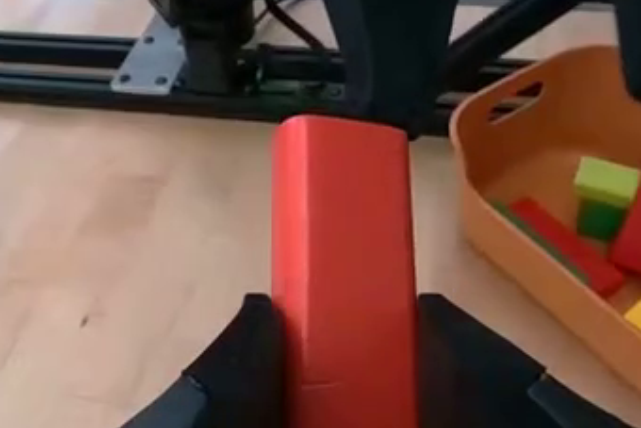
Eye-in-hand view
Q: What depth does the camera see the long red block located at column 344, row 279 at?
A: Relative to the camera, the long red block located at column 344, row 279 sits at a depth of 3.9 in.
Q: To center the long red block located at column 344, row 279 on the gripper's axis, what sideways and vertical motion is required?
A: Aiming the tool tip at the long red block located at column 344, row 279 without moving forward requires 0.0 in to the right and 0.6 in up.
